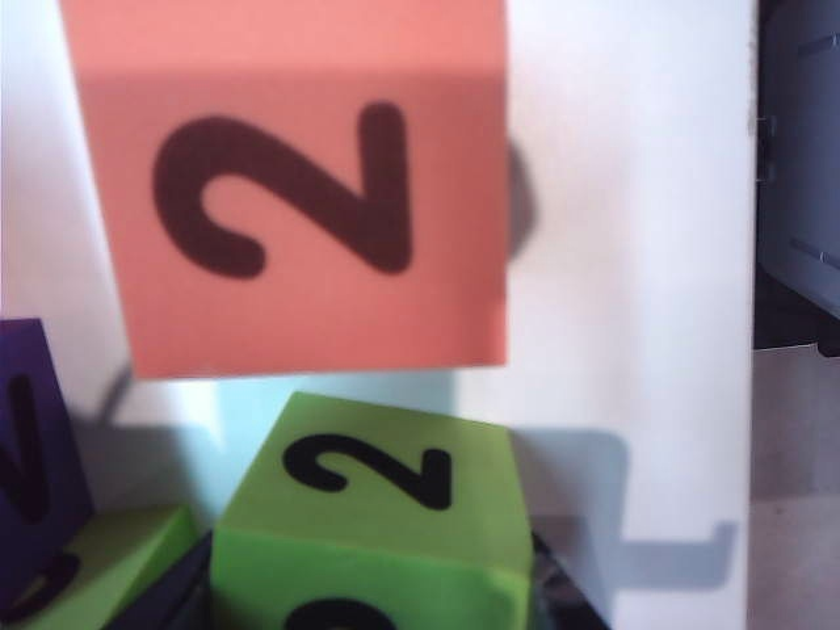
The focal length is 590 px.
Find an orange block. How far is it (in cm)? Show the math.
Location: (298, 154)
Edges: (99, 188), (506, 181)
Apparent size = √((506 − 99)² + (188 − 181)²) = 407 px
Physical size ≈ 4.9 cm
Distance from the camera = focal length × physical size / apparent size = 590 × 4.9 / 407 = 7.1 cm
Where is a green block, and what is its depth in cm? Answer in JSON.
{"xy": [319, 550], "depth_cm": 8.5}
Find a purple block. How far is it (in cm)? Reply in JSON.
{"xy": [45, 499], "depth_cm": 12.6}
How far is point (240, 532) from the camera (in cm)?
8.6
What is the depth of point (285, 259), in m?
0.074
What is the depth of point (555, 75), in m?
0.115
